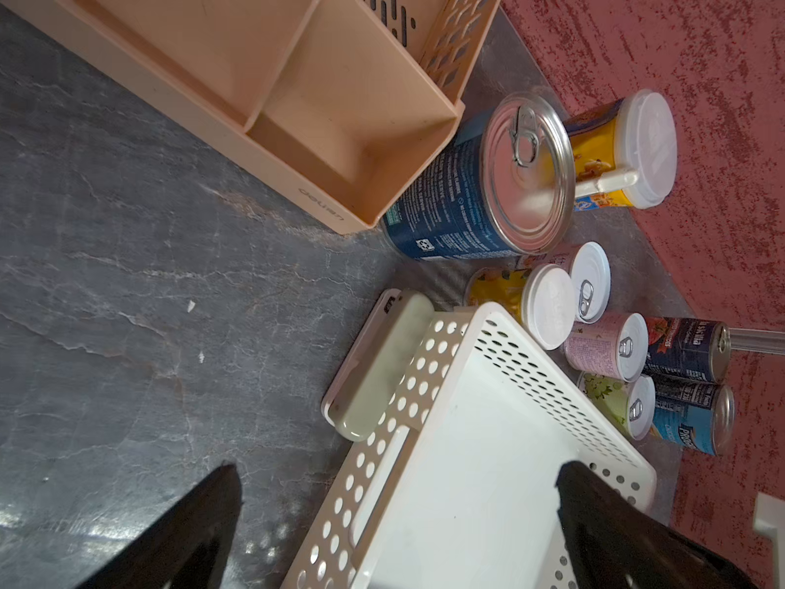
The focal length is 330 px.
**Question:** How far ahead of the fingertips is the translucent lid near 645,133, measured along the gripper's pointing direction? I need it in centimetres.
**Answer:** 15.3 centimetres in the pointing direction.

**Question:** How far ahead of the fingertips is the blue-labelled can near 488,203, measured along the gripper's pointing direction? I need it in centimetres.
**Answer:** 10.9 centimetres in the pointing direction.

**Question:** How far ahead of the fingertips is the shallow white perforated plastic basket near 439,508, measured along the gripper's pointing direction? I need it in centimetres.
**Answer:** 12.3 centimetres in the pointing direction.

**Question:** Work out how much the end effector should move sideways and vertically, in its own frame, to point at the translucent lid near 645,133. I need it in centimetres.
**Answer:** In the gripper frame, pointing the fingers straight at the translucent lid near 645,133 calls for a shift of 14.7 centimetres to the right and 7.8 centimetres up.

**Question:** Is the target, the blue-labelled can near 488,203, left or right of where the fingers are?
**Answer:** The blue-labelled can near 488,203? right.

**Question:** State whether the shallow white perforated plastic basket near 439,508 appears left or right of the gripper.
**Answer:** For the shallow white perforated plastic basket near 439,508, it's right.

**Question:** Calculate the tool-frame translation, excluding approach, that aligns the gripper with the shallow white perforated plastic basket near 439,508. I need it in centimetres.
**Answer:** Aligning the claw with the shallow white perforated plastic basket near 439,508 in the gripper's frame takes 3.7 centimetres to the right and 21.3 centimetres down.

